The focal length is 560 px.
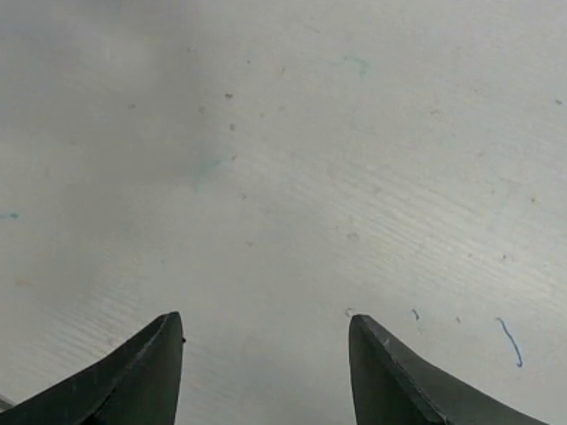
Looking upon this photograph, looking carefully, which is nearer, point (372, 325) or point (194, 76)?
point (372, 325)

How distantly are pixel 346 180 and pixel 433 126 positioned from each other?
49 millimetres

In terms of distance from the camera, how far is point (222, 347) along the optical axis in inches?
10.53

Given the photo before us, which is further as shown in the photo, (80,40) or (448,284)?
(80,40)

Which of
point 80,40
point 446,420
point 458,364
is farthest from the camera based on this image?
point 80,40

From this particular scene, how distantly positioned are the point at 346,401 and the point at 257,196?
10.8cm

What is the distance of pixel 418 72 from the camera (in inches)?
11.11

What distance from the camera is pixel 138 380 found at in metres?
0.097

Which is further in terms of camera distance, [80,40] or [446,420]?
[80,40]

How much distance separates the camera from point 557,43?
0.913ft

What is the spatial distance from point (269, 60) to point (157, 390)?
212 mm

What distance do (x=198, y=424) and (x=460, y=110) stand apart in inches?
7.77

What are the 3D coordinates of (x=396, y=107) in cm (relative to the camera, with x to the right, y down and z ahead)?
(5.5, -5.1, 28.0)

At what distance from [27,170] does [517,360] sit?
26.1 cm

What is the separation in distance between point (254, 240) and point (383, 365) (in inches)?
6.88

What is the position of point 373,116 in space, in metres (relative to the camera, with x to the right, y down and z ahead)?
(0.044, -0.047, 0.280)

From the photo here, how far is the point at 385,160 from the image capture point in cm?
27.6

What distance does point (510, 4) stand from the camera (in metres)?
0.284

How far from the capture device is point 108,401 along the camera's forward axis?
3.30 inches

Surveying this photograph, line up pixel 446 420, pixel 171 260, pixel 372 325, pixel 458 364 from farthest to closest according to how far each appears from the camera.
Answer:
pixel 171 260 > pixel 458 364 > pixel 372 325 > pixel 446 420

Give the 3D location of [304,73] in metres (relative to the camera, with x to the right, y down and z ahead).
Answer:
(0.010, -0.069, 0.288)

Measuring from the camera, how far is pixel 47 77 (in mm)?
301

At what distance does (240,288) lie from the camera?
27.2cm
